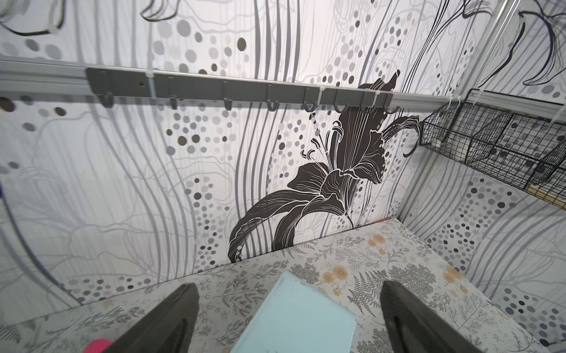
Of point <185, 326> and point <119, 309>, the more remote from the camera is point <119, 309>.
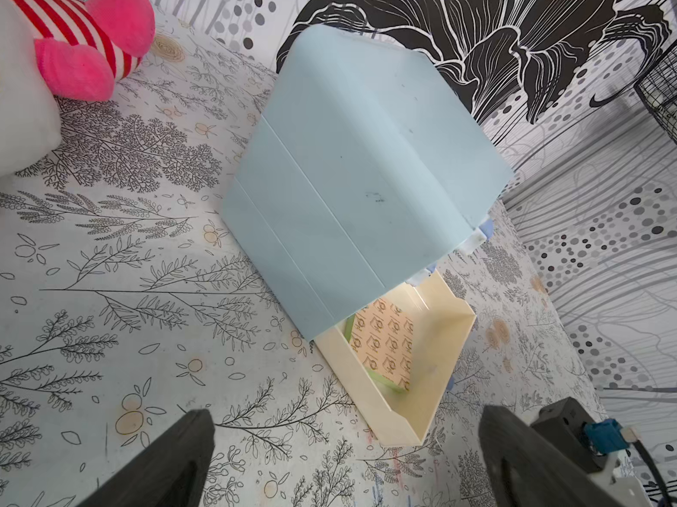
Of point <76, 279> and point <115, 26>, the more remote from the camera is point <115, 26>.
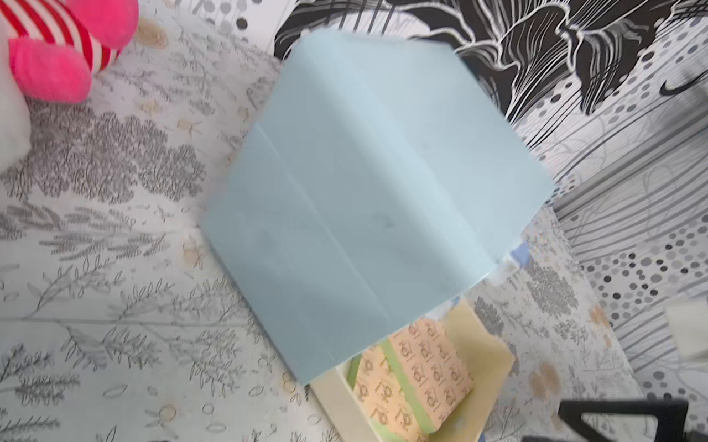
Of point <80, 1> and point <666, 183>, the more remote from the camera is point <666, 183>.
